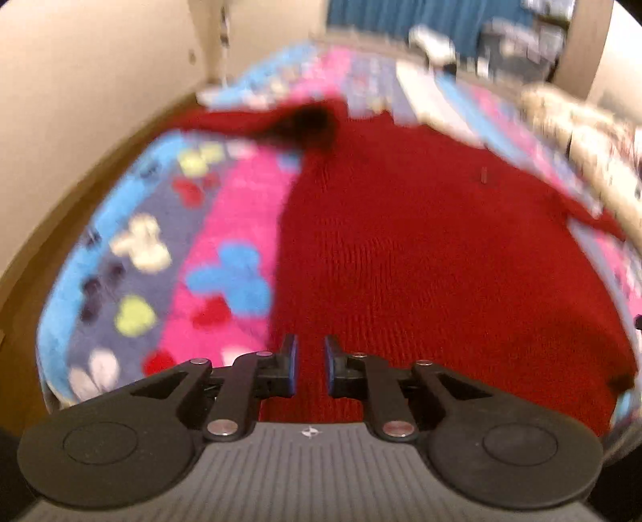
depth check: the point at (149, 488) beyond the point at (280, 260)? True or false?
=> false
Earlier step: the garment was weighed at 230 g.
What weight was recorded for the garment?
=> 230 g
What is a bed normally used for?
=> It is used for sleeping or resting on.
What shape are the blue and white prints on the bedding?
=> Flower shapes
Which is the closer of the two, the red sweater at (421, 249) or the point at (291, 109)?
=> red sweater at (421, 249)
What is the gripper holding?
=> Nothing that can be seen
